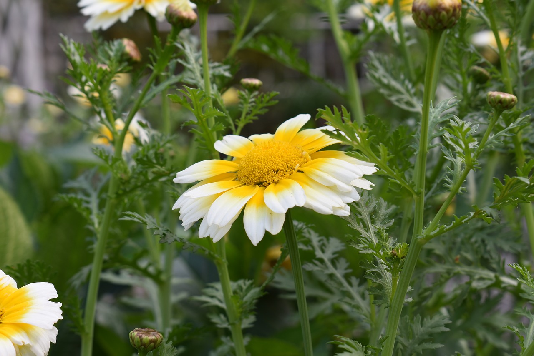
line length the white petal located at column 260, row 218 to the yellow disc florets located at column 270, row 163 (inches): 0.9
viewer distance to the white petal located at column 260, row 218 (inches): 8.1
the yellow disc florets located at column 270, row 163 z-depth (inches): 8.7
the spot at pixel column 334, row 198 observed depth (inches): 8.0
d(the spot at pixel column 334, row 198, the spot at pixel column 202, row 135) (inches): 2.2
the spot at pixel column 22, row 294 z distance from camera (inches): 9.0
distance from camera to the spot at pixel column 202, row 135 (inches): 9.4
the spot at pixel column 22, row 294 distance from the spot at pixel column 23, row 303 (inches): 0.2
